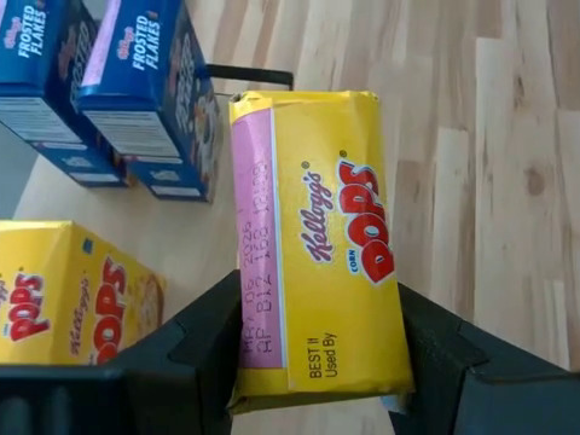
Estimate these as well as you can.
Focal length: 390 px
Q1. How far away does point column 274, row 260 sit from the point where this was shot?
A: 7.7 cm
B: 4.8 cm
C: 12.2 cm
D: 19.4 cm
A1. A: 7.7 cm

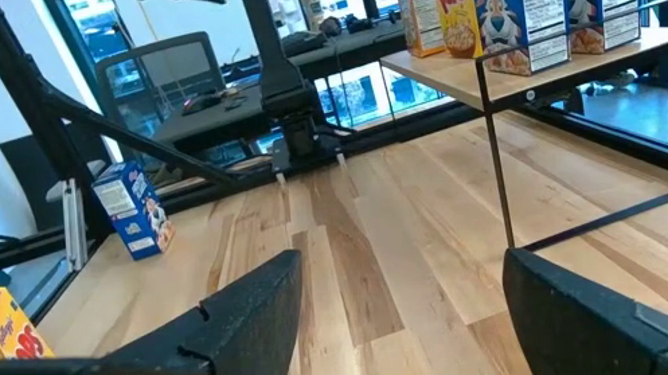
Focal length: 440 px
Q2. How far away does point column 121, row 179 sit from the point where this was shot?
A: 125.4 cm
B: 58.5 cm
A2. B: 58.5 cm

